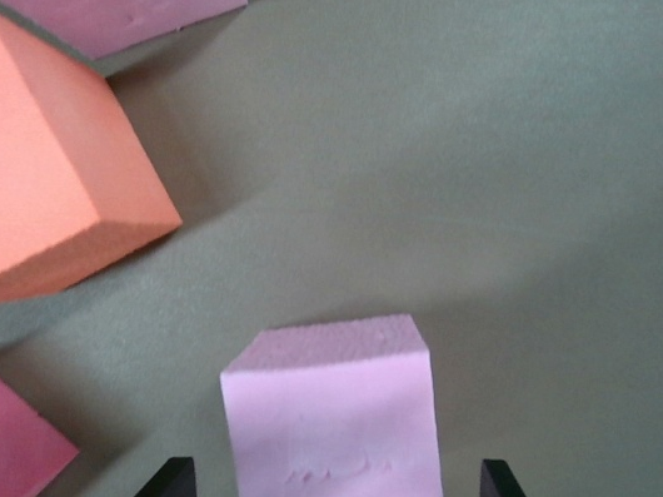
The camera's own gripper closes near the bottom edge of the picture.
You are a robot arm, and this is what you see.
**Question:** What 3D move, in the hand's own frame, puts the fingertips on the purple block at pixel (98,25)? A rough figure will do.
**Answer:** 0.08 m to the left, 0.15 m up and 0.01 m forward.

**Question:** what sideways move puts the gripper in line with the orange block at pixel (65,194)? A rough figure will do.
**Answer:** 0.07 m to the left.

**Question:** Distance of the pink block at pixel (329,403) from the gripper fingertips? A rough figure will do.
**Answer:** 0.04 m.

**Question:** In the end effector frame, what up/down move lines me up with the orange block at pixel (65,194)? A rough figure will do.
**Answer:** 0.09 m up.

